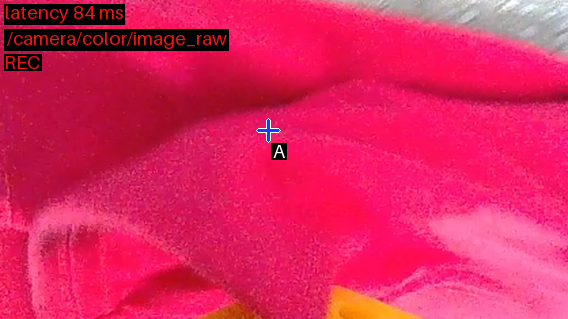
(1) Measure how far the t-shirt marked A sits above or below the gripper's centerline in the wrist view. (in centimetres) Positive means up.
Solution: 2.0
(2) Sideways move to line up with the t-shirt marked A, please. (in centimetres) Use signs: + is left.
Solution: 0.8
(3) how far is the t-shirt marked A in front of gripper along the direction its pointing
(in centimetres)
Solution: 3.2
